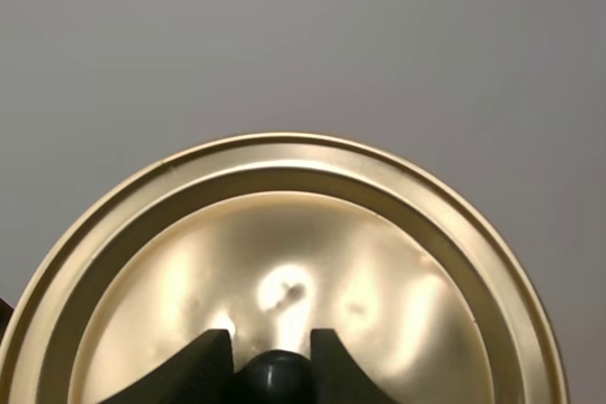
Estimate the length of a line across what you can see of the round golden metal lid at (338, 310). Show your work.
Real size ≈ 16.5 cm
Opposite edges: (34, 277), (553, 334)
Size in pixels = √((553 − 34)² + (334 − 277)²) = 522 px
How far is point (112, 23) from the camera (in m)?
0.307
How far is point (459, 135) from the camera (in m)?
0.303
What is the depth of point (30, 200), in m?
0.406
